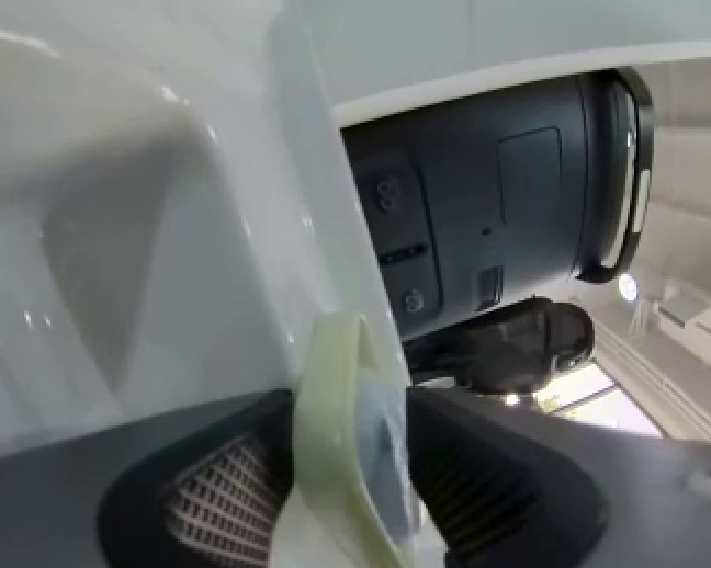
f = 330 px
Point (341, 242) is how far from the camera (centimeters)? 17.7 cm
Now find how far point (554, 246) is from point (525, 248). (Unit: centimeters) 6.8 cm
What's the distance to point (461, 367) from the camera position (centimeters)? 117.0 cm
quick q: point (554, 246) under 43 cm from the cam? no
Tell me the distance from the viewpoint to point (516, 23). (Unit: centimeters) 15.8 cm
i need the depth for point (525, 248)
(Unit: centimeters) 58.9 cm
